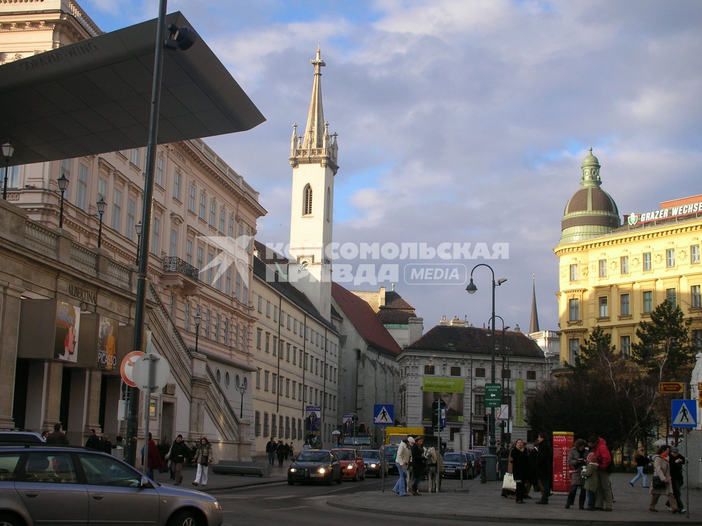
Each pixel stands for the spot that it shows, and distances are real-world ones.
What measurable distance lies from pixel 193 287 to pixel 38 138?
2439 centimetres

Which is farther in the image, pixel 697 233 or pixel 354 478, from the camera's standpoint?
pixel 697 233

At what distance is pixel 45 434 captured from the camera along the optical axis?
944 inches

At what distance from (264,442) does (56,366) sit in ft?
160

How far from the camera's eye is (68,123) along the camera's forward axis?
29.0 meters

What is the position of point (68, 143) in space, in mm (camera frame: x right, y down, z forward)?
(-9829, -4162, 30547)

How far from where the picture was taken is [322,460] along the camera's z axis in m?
35.9

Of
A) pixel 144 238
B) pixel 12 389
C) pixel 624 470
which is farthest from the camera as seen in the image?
pixel 624 470

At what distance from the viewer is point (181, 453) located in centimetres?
2875

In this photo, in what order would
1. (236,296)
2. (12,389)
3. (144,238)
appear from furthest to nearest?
1. (236,296)
2. (12,389)
3. (144,238)

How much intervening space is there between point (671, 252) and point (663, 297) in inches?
165

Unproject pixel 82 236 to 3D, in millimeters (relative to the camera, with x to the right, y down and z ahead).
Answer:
(-12788, -1283, 41750)

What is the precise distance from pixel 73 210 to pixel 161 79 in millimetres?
25086

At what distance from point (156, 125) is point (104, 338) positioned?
1360cm

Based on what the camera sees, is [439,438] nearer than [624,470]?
Yes

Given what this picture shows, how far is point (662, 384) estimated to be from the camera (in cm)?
2147

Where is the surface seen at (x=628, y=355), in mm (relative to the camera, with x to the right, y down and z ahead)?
(24660, 8250, 78000)

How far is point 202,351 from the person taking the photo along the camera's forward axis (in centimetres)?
5616

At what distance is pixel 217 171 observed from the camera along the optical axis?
61000mm

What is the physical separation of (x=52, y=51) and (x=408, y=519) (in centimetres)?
1618

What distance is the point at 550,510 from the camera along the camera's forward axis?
22.1 m

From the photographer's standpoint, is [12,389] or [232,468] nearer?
[12,389]

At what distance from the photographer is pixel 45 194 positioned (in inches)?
1510
